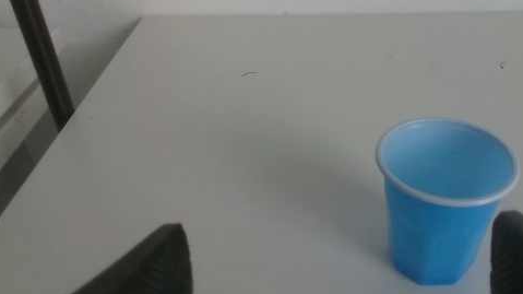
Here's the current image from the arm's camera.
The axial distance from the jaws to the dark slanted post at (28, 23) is 30.5 centimeters.
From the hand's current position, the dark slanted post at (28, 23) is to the left.
